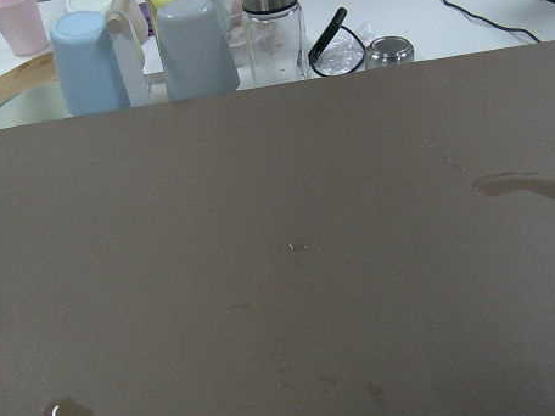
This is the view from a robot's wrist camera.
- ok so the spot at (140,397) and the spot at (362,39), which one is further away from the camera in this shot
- The spot at (362,39) is more distant.
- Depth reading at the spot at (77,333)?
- Estimated at 32.1cm.
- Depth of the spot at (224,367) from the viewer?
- Its depth is about 29.0cm.
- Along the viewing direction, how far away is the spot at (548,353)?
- The spot at (548,353) sits about 27.2cm away.
